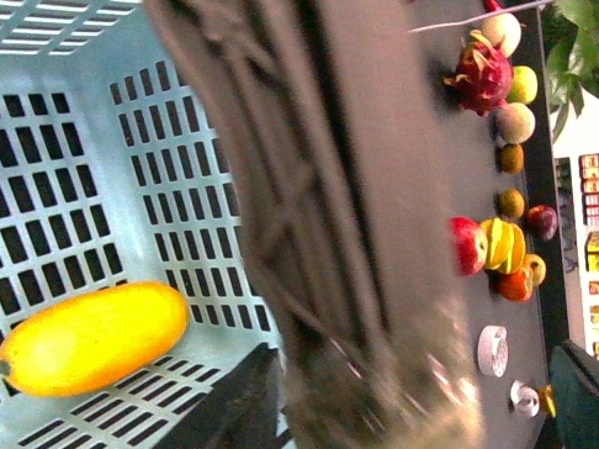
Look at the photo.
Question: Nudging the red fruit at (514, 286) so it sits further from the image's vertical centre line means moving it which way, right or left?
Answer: right

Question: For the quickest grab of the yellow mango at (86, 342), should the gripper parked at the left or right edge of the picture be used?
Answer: left

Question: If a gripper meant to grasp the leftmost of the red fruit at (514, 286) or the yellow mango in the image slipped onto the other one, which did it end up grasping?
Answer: the red fruit

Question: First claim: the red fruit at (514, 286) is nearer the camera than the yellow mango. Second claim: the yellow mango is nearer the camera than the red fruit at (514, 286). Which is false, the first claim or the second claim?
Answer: the first claim

